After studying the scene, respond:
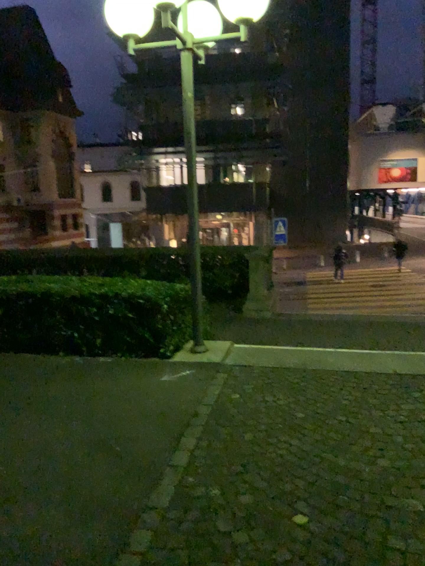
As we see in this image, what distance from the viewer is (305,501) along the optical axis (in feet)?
8.46

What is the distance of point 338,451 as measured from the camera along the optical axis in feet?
10.2

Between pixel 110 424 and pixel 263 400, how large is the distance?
4.16 ft

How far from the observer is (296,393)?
411 centimetres

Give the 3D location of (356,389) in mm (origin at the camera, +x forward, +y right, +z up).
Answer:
(4164, 1277, -992)

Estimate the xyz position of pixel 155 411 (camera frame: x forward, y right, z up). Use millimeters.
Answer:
(3803, -456, -1084)

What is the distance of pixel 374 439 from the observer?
326cm

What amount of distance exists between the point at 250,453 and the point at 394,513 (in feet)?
3.14

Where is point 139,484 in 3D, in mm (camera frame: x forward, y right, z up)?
(2777, -424, -1221)

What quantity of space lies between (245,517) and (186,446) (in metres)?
0.84

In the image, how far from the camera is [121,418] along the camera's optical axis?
12.2 feet

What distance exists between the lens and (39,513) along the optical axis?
255 centimetres

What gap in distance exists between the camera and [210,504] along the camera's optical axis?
8.45 ft

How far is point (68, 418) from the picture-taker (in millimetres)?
3756

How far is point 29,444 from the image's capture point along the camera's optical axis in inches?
131
